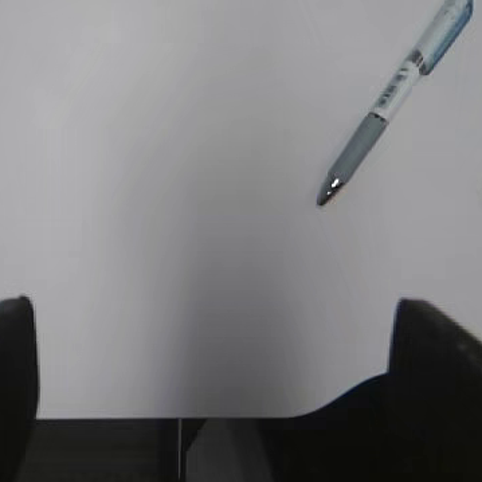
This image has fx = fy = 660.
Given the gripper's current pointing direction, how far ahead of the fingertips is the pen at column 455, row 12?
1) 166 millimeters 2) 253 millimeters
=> 2
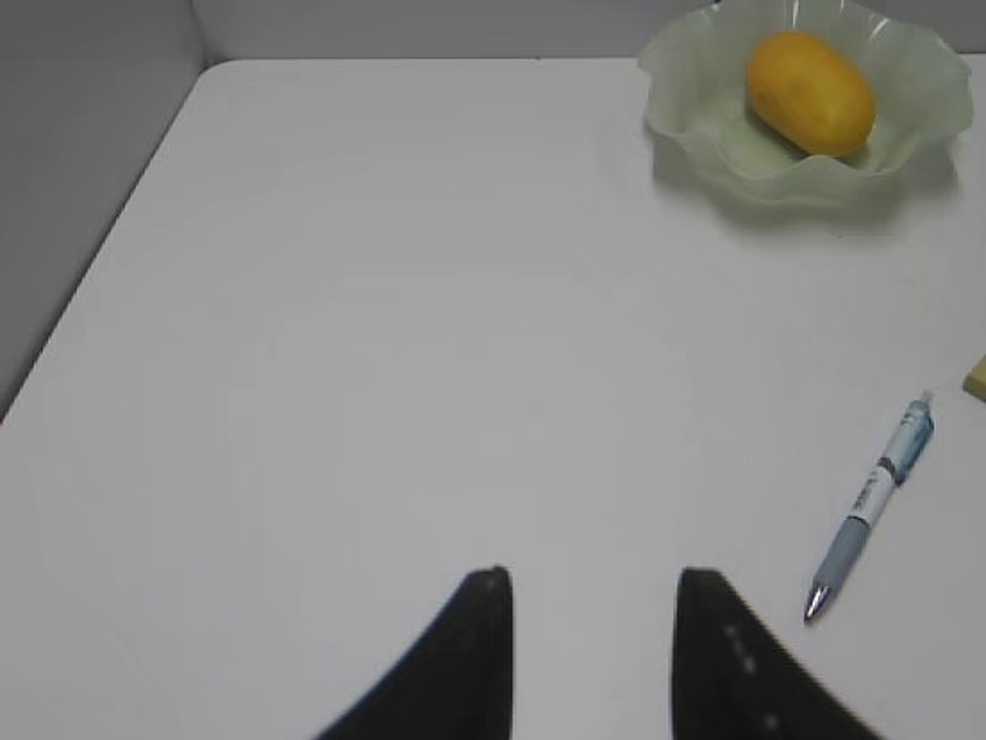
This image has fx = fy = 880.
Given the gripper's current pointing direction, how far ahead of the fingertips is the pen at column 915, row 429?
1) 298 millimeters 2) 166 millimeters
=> 1
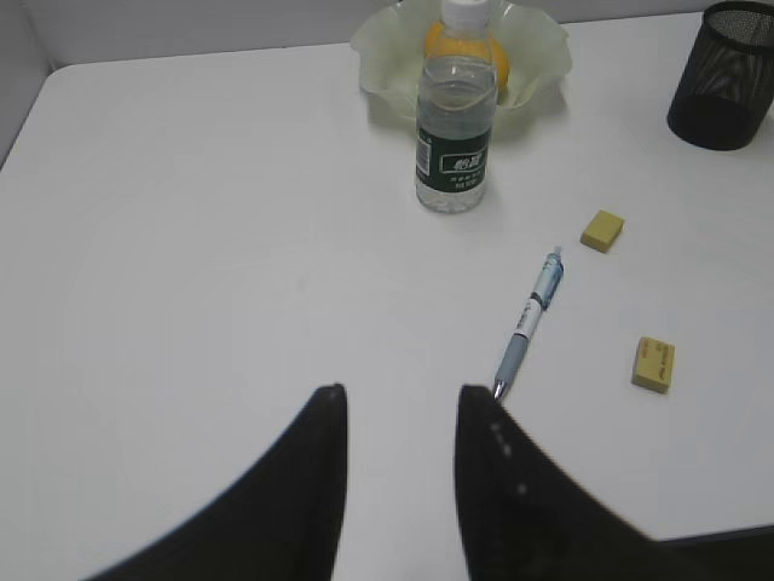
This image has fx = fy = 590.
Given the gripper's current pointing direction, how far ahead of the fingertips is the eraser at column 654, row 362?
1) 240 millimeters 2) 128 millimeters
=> 1
